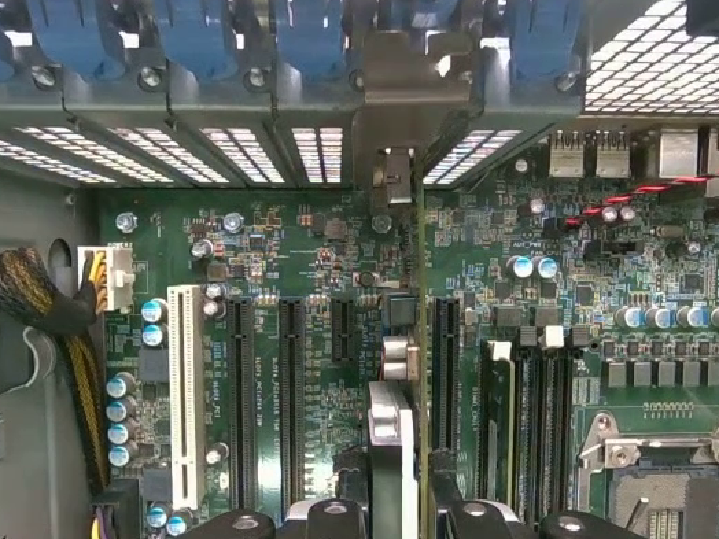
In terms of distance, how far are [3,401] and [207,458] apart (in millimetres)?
73

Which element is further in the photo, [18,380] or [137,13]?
[18,380]

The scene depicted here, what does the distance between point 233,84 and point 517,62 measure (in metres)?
0.054

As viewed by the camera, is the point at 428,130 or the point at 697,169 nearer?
the point at 428,130

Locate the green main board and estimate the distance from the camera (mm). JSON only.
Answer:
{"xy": [338, 251], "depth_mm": 216}

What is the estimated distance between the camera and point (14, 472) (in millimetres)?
165

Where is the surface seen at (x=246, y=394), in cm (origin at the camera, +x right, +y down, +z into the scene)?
(-4.5, 5.0, 21.4)

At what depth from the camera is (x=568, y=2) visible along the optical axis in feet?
0.302

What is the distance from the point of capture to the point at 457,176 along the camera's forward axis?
0.612 feet

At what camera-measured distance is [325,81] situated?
0.106 metres

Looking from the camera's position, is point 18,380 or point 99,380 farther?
point 99,380

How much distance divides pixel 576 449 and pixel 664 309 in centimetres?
6.7

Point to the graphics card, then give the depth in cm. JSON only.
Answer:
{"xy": [391, 458], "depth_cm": 13.4}

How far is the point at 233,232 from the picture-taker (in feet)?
0.701

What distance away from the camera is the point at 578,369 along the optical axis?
0.720ft

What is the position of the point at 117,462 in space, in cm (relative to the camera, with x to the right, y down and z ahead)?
(-9.4, 7.5, 20.6)

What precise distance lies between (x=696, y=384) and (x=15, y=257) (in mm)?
246

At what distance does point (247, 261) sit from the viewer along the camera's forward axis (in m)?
0.215

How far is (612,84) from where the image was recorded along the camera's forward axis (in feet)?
0.504
